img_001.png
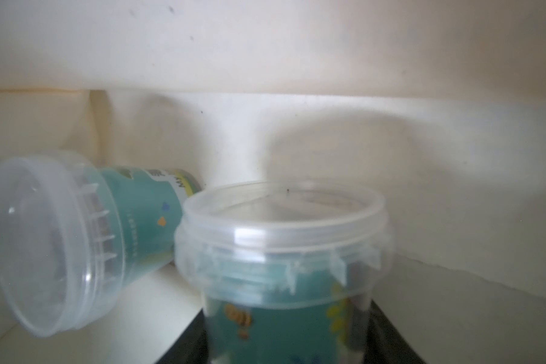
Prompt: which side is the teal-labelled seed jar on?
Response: Left

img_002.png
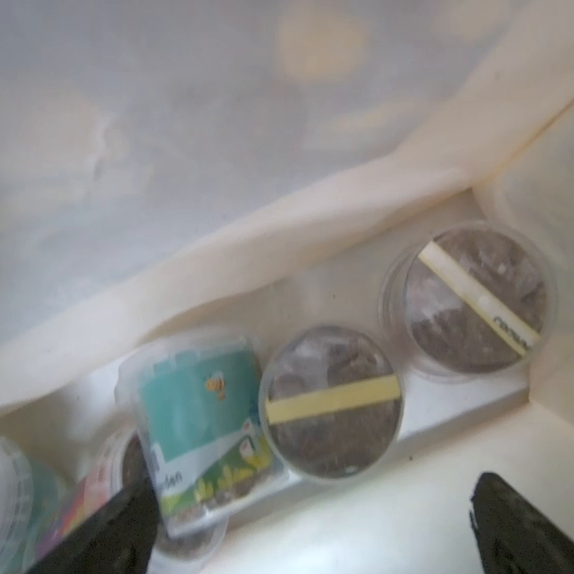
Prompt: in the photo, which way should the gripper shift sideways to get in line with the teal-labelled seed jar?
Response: Left

